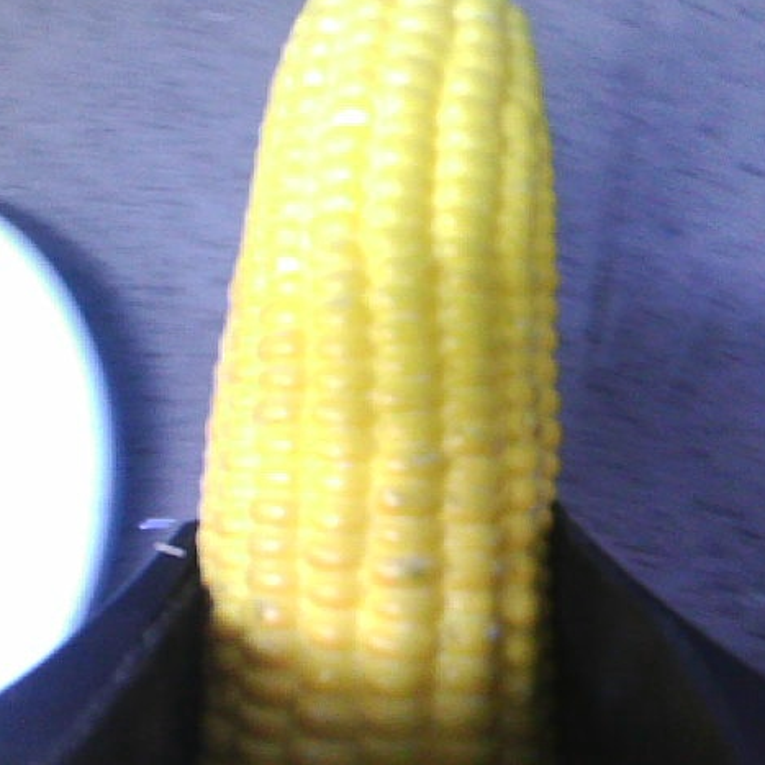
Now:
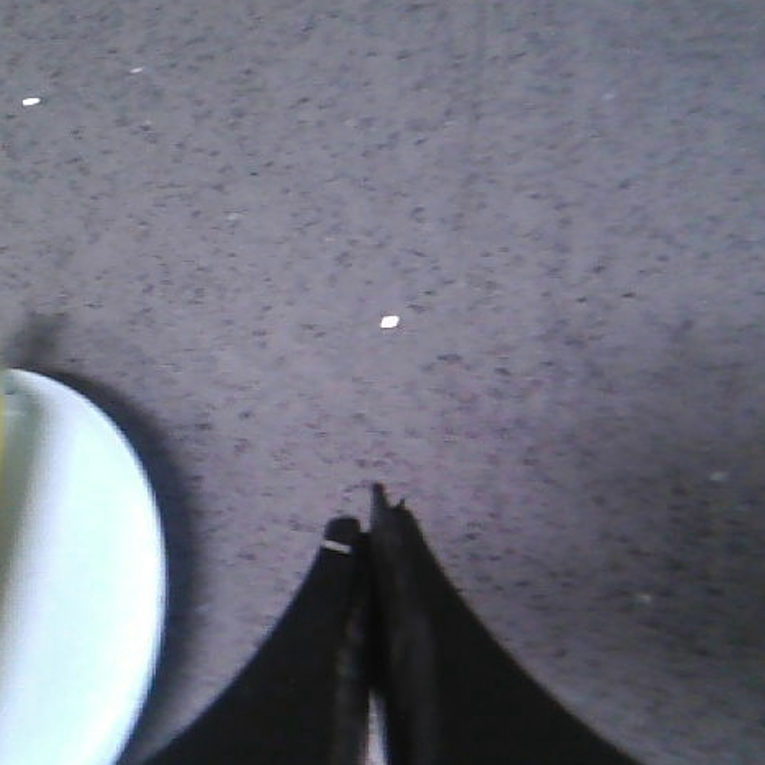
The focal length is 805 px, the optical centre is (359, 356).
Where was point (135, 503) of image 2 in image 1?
[62, 378]
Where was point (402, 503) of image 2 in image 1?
hidden
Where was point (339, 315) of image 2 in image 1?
hidden
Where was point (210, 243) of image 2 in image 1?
[191, 50]
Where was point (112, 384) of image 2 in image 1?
[52, 224]
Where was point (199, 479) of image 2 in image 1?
[156, 357]
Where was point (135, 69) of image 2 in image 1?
out of view
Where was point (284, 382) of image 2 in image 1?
hidden
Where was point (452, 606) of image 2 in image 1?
on the gripper
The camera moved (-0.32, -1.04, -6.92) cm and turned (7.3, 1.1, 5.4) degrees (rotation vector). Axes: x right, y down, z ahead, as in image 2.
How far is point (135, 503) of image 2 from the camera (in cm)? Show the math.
In image 1: (62, 378)
Lens distortion: small
With the camera's turn undone = (62, 378) rotated by (-7.3, -1.1, -5.4) degrees = (48, 511)
Disparity in x = 48 - 135 = -87 px
Pixels from centre = 48 - 359 = -311 px
Depth = (focal length * move right - pixels from centre * move ahead) / disparity = (805 * (-0.32) - (-311) * (-6.92)) / (-87) = (-257.6 - 2152.12) / (-87) = -2409.72 / (-87) = 27.7 cm
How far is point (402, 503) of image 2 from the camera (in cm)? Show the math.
In image 1: hidden, so can't triangulate
Depth ≈ 27.5 cm
